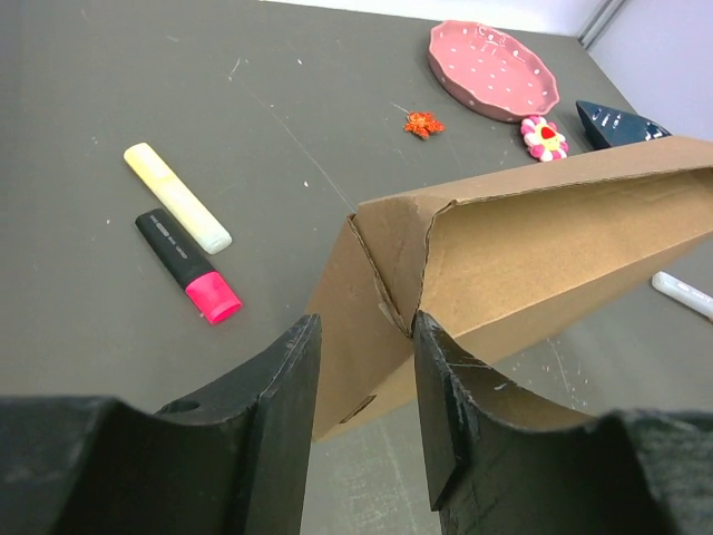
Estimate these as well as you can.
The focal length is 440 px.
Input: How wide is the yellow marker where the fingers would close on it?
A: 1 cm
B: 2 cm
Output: B
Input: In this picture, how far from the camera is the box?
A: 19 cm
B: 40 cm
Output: A
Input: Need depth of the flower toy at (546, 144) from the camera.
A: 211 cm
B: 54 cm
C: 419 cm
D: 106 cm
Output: B
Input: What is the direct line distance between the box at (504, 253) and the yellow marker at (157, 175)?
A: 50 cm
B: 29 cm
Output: B
